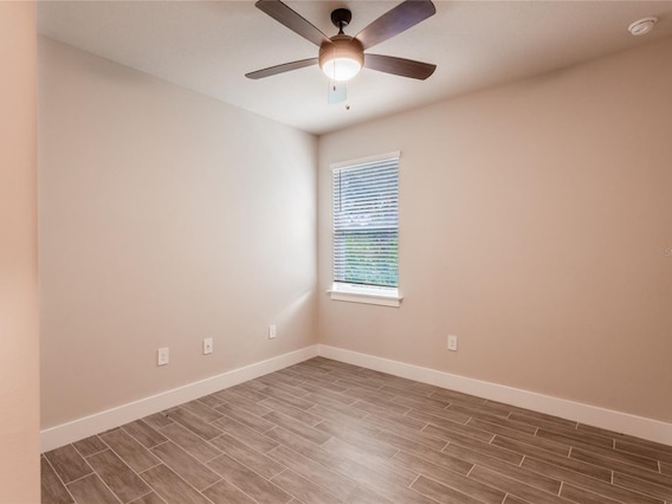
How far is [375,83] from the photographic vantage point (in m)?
2.89

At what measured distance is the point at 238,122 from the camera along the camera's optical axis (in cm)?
336

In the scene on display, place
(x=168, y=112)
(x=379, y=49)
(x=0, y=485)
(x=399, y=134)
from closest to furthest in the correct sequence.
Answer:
(x=0, y=485)
(x=379, y=49)
(x=168, y=112)
(x=399, y=134)

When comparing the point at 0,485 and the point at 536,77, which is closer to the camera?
the point at 0,485

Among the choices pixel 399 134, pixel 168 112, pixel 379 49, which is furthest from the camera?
pixel 399 134

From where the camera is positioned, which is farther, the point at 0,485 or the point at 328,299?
the point at 328,299

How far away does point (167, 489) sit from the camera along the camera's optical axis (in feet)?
6.18

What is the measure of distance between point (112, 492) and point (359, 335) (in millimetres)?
2483

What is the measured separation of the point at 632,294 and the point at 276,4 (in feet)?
9.02

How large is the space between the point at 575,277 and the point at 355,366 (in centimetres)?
218

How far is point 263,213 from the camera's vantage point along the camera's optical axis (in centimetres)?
361

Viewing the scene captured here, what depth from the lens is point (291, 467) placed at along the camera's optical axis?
208 cm

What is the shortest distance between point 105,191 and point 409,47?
2.27 m

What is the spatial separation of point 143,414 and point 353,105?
3.07m

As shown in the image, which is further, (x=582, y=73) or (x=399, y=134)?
(x=399, y=134)

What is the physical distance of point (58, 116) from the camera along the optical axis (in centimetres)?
228

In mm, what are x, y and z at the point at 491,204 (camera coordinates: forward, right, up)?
(3040, 1281, 395)

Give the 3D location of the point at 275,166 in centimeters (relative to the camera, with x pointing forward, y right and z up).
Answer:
(372, -63, 88)

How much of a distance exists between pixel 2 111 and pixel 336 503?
6.46 ft

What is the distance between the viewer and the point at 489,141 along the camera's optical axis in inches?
120

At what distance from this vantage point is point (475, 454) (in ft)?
7.27

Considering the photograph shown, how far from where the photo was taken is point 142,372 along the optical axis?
8.89 feet

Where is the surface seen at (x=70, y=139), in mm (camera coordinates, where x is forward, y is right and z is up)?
(2333, -1722, 732)
